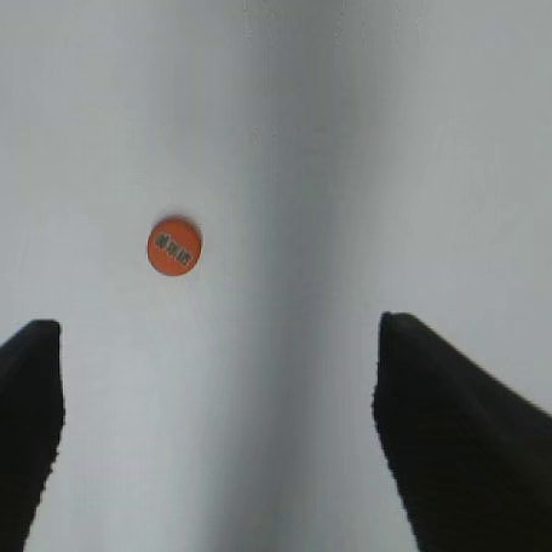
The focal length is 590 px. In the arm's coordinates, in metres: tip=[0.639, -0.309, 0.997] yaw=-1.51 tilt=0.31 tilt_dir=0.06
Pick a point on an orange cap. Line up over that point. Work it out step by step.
Orange cap: pixel (173, 240)
Spot straight below the gripper: (213, 240)
Error right in the image ≈ -0.021 m
Error up in the image ≈ 0.001 m
Image right, in the arm's axes = (cos(yaw), sin(yaw)) = (cos(-1.51), sin(-1.51)) = (0.061, -0.998)
Image up, in the arm's axes = (-sin(yaw), cos(yaw)) = (0.998, 0.061)
Move = error right · image right + error up · image up = -0.021 · (0.061, -0.998) + 0.001 · (0.998, 0.061) = (0.000, 0.021) m
Target = tip + move = (0.639, -0.309) + (0.000, 0.021) = (0.639, -0.288) m
Distance to move = √(0.000² + 0.021²) = 0.021 m
Lined up to begin with (within 0.02 m)? 0.021 ≥ 0.02, so no
